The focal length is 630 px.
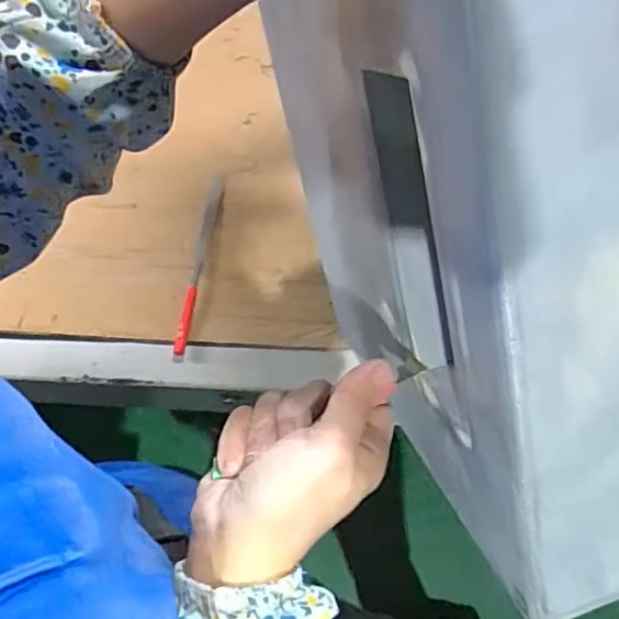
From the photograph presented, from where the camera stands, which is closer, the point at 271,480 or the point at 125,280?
the point at 271,480

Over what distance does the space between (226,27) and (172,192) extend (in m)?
0.180

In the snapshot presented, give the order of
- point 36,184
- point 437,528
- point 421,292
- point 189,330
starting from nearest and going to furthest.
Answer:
point 36,184 < point 421,292 < point 189,330 < point 437,528

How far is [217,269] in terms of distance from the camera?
544 millimetres

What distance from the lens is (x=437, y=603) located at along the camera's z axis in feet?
3.601

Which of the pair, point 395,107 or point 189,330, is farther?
point 189,330

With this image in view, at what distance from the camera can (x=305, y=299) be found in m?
0.531

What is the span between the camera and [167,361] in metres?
0.515

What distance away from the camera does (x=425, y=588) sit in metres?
1.108

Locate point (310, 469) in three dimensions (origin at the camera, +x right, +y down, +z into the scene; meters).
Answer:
(0.000, 0.063, 0.248)

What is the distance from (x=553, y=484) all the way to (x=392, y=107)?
6.02 inches

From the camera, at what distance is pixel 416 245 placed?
0.280 meters

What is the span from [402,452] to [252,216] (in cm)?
68.6

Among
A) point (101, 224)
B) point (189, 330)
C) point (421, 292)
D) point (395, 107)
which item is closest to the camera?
point (395, 107)

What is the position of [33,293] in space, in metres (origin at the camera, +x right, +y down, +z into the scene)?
(-0.237, -0.014, 0.539)

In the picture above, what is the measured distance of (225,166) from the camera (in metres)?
0.576

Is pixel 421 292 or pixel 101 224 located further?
pixel 101 224

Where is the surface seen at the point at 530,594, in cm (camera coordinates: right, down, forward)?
(9.2, 11.8, 26.0)

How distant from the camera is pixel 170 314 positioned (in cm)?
52.7

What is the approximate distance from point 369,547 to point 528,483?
1016mm

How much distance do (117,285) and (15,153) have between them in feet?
0.999

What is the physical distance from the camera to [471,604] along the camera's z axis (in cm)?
107.9

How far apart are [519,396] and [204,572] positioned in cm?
14.0
